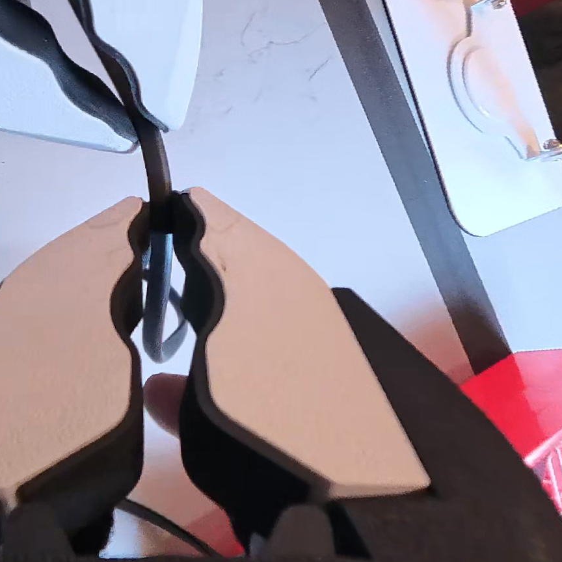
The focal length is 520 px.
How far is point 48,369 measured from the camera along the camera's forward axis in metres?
0.074

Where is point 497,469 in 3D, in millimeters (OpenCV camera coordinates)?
(25, 23, 75)

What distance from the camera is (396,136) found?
39.7cm

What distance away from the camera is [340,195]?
35.6cm

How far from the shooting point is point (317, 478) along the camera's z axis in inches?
2.71

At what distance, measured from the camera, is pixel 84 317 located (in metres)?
0.084

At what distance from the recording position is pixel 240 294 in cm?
9.4

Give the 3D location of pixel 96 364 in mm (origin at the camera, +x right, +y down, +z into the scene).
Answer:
(-29, 13, 77)

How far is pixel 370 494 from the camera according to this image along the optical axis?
0.069 m

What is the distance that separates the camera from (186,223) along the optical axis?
0.120m

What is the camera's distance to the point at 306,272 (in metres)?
0.102
